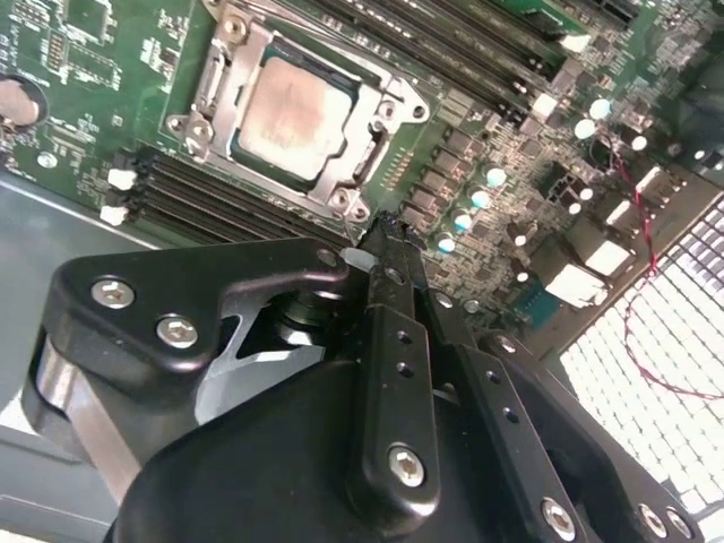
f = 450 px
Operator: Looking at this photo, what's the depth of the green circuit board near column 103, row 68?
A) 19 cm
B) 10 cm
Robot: A) 19 cm
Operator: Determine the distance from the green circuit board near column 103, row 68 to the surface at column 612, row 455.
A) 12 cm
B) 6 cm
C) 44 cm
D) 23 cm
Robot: D) 23 cm
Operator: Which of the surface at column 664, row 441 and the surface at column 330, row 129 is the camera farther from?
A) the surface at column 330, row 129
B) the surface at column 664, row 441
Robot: A) the surface at column 330, row 129
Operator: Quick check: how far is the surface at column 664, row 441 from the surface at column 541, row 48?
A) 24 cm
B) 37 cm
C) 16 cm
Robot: C) 16 cm
